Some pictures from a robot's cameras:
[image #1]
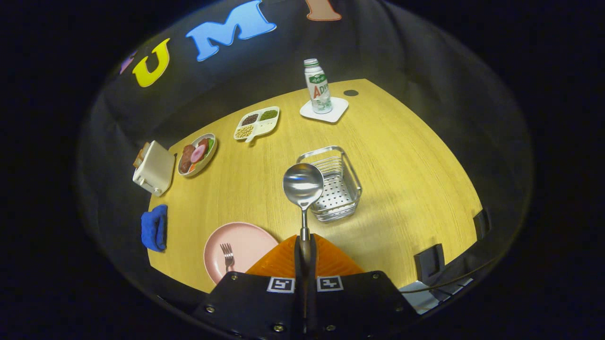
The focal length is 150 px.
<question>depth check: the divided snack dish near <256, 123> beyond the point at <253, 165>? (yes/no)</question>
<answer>yes</answer>
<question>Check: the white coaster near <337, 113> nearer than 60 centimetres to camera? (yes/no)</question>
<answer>yes</answer>
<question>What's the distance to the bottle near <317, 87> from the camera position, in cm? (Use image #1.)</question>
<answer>around 35.4 centimetres</answer>
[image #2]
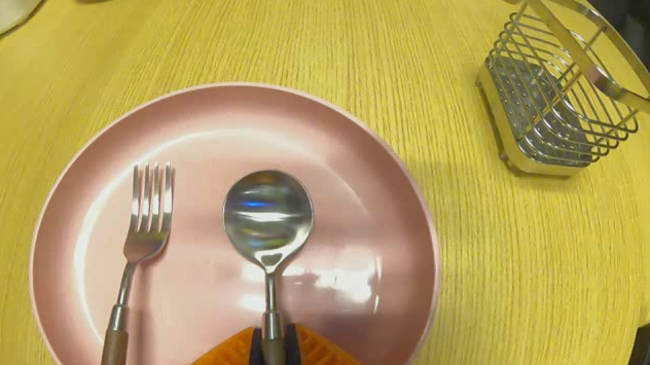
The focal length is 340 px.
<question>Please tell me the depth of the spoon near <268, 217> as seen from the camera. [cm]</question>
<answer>around 15.1 centimetres</answer>
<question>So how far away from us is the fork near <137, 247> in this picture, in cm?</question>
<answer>around 14.6 centimetres</answer>
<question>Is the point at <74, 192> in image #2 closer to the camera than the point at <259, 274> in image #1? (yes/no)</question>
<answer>no</answer>
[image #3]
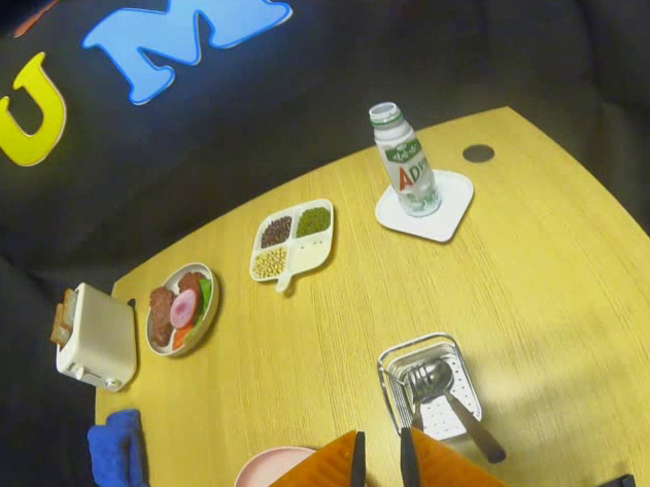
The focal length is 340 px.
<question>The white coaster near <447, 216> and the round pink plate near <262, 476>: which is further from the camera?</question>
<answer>the white coaster</answer>
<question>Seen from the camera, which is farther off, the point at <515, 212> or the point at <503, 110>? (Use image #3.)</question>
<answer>the point at <503, 110></answer>
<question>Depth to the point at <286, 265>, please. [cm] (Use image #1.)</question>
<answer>around 8.8 centimetres</answer>
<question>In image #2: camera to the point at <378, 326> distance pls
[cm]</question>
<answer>around 13.7 centimetres</answer>
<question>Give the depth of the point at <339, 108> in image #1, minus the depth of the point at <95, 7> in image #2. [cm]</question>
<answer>16.6 centimetres</answer>
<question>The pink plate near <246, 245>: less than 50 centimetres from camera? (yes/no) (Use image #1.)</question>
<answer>yes</answer>
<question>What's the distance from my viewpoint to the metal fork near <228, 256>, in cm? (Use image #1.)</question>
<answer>around 24.5 centimetres</answer>
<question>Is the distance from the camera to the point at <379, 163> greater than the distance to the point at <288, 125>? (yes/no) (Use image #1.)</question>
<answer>no</answer>
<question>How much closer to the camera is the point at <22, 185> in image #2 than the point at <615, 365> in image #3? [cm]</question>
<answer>6.5 centimetres</answer>
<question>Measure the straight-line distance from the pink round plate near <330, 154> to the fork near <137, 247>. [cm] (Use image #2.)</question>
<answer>around 11.3 centimetres</answer>
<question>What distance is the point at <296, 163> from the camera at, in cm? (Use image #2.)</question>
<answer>around 17.3 centimetres</answer>
